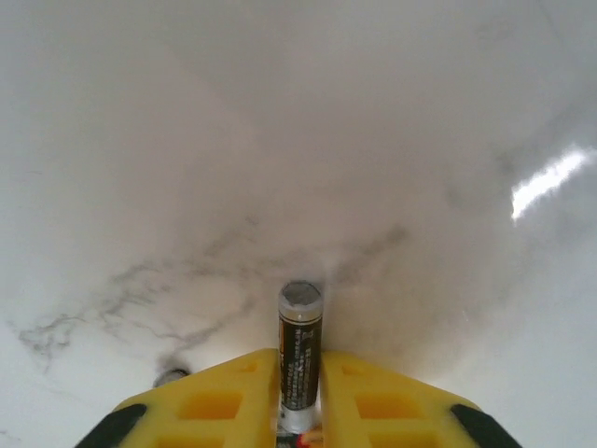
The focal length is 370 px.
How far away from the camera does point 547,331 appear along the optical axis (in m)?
0.074

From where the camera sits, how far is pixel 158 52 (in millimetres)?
65

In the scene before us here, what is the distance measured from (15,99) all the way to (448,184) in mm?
88

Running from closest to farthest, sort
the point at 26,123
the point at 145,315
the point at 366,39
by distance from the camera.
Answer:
the point at 366,39
the point at 26,123
the point at 145,315

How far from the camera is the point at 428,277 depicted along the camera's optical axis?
0.075 m

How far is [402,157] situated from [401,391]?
44 millimetres

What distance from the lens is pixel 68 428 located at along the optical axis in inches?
5.50

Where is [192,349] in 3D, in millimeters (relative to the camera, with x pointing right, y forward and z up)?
(-29, 101, -34)

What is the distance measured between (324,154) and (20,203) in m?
0.076

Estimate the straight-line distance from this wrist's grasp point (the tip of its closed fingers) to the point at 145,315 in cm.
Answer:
4.4

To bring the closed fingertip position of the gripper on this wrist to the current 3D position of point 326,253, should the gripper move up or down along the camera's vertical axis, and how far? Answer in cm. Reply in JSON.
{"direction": "up", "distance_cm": 3.1}

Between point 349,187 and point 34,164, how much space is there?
71mm

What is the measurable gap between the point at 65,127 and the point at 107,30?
0.077ft

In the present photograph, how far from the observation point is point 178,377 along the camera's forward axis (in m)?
0.105

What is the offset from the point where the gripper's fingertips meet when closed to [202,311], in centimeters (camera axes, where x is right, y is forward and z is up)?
(-2.5, 0.0, 1.5)

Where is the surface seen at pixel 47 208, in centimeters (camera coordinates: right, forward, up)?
(-6.1, 8.8, 0.4)

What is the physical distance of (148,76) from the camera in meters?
0.067

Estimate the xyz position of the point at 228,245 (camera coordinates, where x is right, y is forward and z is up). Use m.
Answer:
(-0.016, 0.082, -0.004)

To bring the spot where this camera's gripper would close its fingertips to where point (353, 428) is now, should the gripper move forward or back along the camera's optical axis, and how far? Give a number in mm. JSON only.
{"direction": "back", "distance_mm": 36}

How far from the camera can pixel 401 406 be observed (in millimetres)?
70

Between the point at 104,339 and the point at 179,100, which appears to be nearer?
the point at 179,100

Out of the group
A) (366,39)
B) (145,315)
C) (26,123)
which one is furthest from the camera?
(145,315)

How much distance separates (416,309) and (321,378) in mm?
29

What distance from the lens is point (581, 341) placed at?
0.074m

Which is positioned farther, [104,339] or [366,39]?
[104,339]

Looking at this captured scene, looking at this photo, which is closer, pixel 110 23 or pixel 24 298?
pixel 110 23

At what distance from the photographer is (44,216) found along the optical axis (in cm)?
8.9
